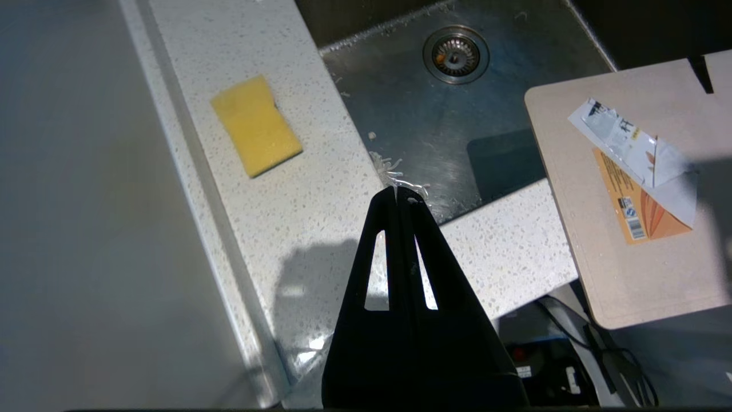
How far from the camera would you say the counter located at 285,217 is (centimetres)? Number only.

35.7

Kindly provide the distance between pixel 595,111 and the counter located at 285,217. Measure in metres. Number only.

0.334

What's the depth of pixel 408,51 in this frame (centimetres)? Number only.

65.4

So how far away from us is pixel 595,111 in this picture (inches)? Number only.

15.1

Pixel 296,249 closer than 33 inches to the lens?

yes

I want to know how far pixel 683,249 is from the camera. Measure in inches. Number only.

13.8

